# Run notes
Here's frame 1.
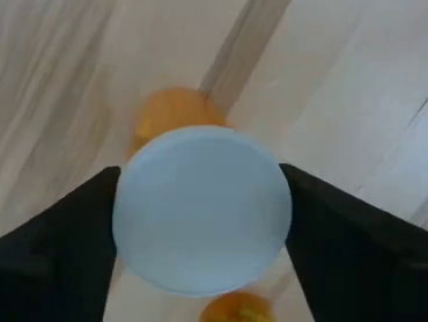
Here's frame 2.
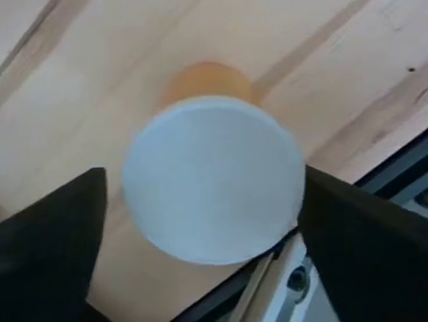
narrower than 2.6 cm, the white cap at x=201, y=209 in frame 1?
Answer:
No.
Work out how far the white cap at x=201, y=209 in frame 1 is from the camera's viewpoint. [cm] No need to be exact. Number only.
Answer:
9
